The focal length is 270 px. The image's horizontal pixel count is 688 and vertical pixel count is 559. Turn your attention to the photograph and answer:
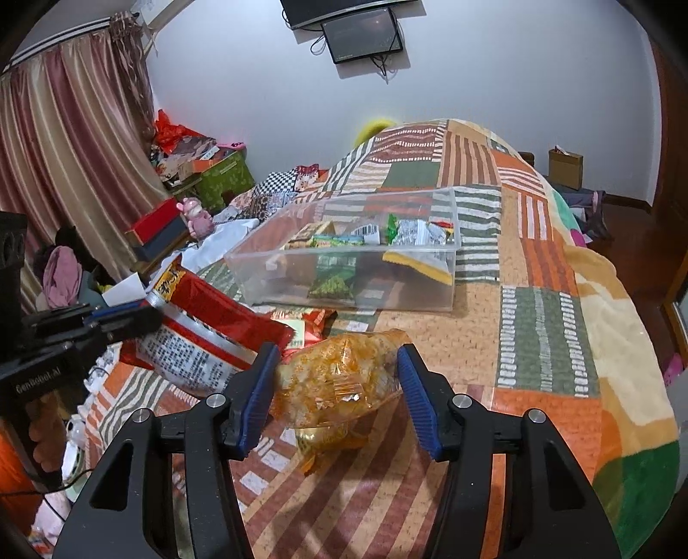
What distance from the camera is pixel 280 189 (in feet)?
3.517

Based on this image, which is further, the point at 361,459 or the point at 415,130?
the point at 415,130

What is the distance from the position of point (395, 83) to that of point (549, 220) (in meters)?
1.295

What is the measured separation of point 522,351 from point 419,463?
12.2 cm

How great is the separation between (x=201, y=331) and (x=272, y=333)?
0.178ft

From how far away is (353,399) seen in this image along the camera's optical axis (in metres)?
0.090

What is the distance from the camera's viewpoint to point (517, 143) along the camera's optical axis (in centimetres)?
112.8

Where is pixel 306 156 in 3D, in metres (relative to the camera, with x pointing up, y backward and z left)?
(0.864, -1.637, 0.199)

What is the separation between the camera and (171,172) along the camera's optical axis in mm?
1476

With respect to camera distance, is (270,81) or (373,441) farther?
(270,81)

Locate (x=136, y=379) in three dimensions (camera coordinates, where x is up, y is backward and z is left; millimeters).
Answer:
(-135, -283, 287)

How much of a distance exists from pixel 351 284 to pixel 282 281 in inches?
3.11

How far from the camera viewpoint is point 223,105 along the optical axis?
1.458 meters

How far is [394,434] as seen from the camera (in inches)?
6.18

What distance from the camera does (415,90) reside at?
114.0 centimetres

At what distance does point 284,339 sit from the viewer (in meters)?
0.200

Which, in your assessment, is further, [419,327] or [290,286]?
[290,286]

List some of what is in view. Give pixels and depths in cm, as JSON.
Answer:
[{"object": "patchwork blanket", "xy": [550, 336], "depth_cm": 17.6}, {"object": "bin", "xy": [452, 275], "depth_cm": 21.3}, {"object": "pink toy", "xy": [196, 214], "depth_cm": 103.1}]
